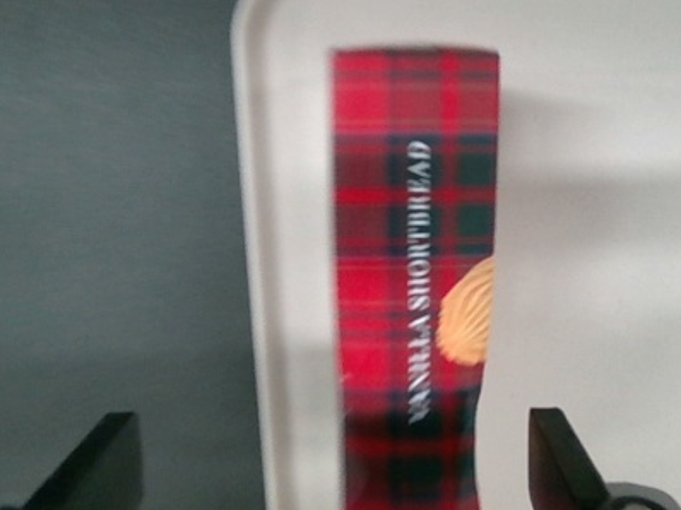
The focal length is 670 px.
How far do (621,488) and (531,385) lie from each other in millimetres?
62

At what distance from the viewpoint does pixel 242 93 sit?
25.2 cm

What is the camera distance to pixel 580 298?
268 millimetres

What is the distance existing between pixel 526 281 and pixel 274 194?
107 mm

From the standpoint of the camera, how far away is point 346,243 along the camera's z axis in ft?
0.53

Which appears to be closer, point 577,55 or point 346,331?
point 346,331

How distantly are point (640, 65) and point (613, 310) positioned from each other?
0.10 m

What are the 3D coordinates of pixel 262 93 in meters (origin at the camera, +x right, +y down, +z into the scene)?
(-0.030, -0.062, 0.252)

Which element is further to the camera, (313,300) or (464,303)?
(313,300)

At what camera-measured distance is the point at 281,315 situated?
26.9 cm

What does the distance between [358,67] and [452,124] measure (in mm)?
26

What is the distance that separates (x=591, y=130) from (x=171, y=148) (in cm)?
16.4

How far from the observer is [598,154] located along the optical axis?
0.26 m

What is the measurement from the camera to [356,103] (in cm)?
15.5

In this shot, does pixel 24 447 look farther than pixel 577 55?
Yes

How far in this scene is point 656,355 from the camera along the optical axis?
0.898 feet

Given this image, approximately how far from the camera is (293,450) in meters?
0.28

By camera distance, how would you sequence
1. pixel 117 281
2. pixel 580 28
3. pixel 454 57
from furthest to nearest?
1. pixel 117 281
2. pixel 580 28
3. pixel 454 57

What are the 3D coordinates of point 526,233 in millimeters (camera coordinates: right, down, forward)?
(75, -9, 263)

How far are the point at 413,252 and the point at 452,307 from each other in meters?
0.02

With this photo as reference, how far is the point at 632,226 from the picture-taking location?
0.26 meters

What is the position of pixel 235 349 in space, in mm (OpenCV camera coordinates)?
(-42, 38, 274)

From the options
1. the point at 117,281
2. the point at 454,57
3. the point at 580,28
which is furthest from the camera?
the point at 117,281
